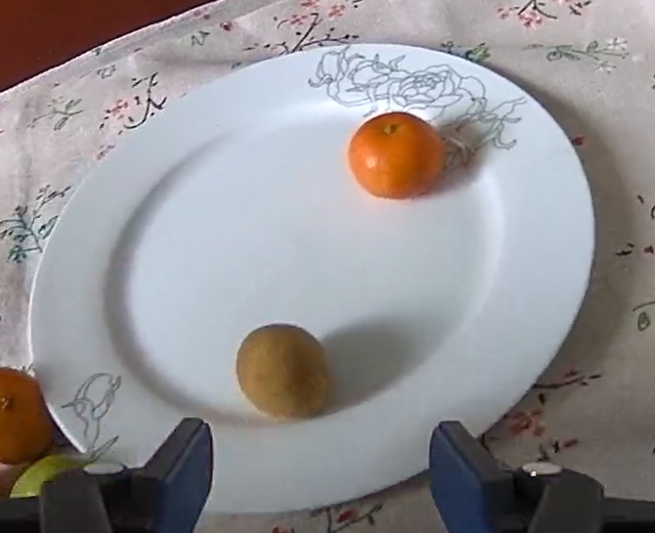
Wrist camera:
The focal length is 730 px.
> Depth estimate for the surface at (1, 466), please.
Approx. 8.9 inches
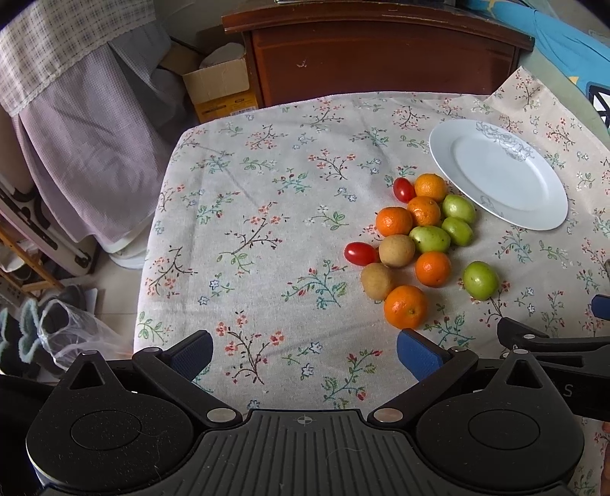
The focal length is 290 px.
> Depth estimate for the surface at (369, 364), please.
Approx. 7.4 inches
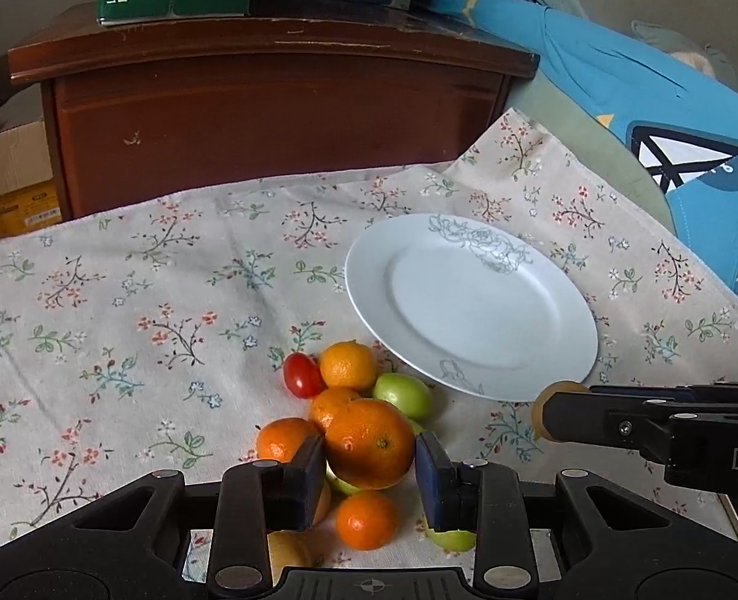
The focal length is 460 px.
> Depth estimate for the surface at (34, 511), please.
Approx. 6.6 inches
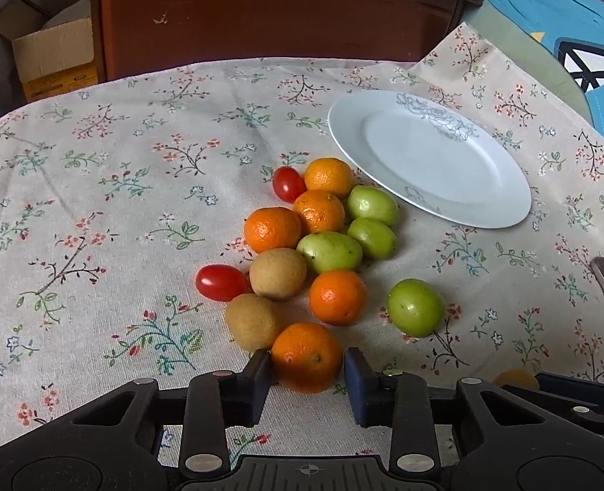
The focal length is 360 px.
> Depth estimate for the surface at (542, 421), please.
Approx. 2.4 inches
